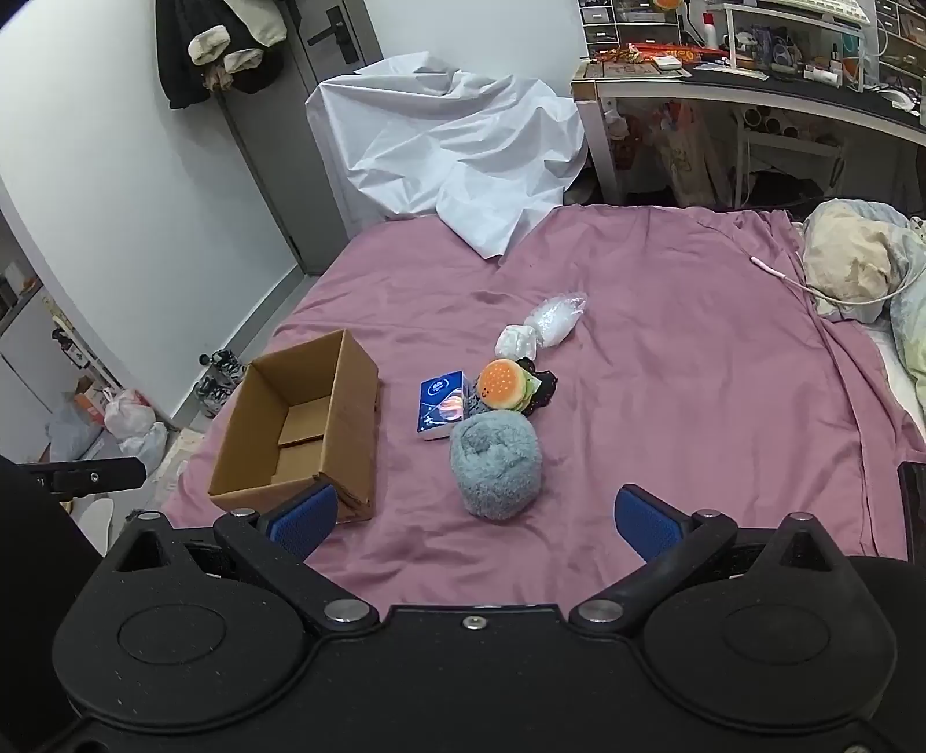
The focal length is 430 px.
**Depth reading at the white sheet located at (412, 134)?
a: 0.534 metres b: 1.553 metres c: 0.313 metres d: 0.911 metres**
d

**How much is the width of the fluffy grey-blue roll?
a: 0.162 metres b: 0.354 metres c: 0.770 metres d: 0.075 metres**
d

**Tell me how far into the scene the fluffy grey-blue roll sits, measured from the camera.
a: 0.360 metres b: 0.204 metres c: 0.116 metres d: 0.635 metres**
a

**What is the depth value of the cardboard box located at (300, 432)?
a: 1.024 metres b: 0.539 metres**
b

